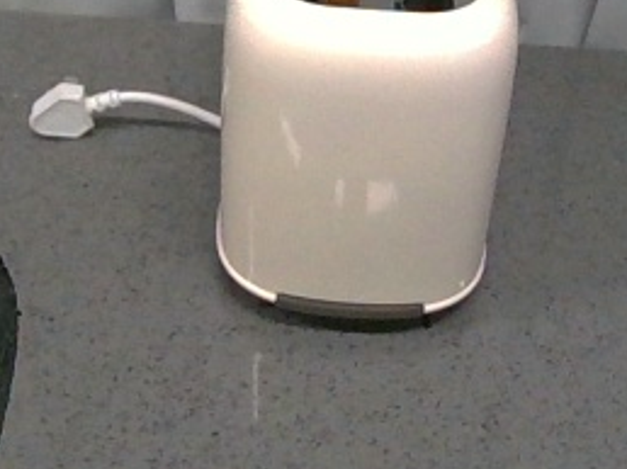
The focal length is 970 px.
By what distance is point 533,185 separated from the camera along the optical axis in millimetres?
577

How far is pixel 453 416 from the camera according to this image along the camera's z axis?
1.460 feet

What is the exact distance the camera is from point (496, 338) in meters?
0.482

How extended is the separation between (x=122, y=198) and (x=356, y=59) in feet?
0.697

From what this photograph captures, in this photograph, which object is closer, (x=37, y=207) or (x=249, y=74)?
(x=249, y=74)

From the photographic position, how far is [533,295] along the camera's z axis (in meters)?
0.506

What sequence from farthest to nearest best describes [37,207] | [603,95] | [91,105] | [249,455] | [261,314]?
[603,95] > [91,105] > [37,207] > [261,314] > [249,455]

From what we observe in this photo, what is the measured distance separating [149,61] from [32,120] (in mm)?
107

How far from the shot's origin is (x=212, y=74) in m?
0.655

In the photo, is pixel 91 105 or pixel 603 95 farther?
pixel 603 95

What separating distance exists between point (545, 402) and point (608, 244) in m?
0.125

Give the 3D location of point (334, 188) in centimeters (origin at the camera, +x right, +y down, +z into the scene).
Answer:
(0.9, -2.1, 42.5)

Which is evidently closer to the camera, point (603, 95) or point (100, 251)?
point (100, 251)

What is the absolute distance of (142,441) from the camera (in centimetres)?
42.8

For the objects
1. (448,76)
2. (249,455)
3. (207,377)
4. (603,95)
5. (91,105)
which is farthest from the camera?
(603,95)

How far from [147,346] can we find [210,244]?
0.076m

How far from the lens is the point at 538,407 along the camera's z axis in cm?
45.2

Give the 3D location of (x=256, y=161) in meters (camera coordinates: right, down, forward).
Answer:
(-0.025, -0.033, 0.427)

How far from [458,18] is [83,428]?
0.779 ft

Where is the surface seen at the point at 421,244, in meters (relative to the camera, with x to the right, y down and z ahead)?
(0.049, 0.004, 0.446)

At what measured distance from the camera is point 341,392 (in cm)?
45.3

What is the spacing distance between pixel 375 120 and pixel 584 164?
0.794 feet

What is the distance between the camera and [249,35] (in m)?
0.394
